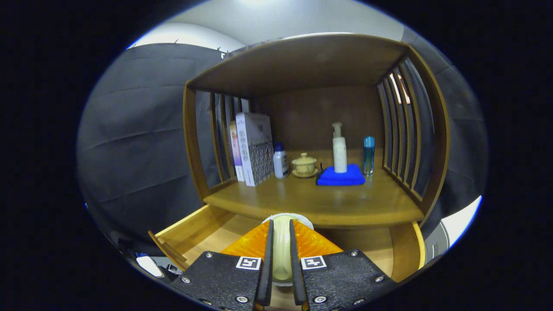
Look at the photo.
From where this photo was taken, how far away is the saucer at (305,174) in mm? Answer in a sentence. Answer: From the viewpoint of this photo, the saucer at (305,174) is 438 mm away.
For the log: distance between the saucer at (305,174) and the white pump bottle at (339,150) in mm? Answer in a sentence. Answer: The vector from the saucer at (305,174) to the white pump bottle at (339,150) has a length of 138 mm.
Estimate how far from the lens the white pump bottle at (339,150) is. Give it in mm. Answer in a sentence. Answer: By my estimate, the white pump bottle at (339,150) is 415 mm from the camera.
